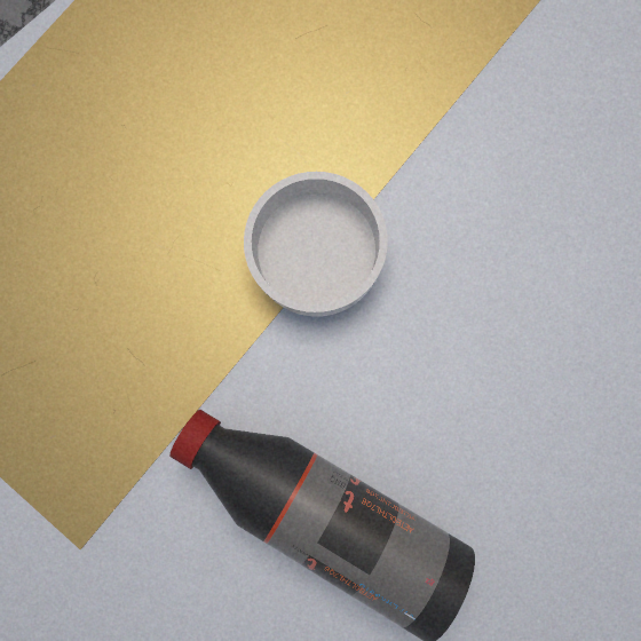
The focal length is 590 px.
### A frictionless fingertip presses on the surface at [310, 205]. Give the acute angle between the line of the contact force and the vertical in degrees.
0°

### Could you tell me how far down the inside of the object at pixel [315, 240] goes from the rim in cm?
2.2 centimetres

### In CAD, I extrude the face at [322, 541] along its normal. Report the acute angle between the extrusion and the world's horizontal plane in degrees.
77°

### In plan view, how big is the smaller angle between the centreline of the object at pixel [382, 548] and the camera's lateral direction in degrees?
30°

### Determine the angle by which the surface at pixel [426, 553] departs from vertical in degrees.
55°

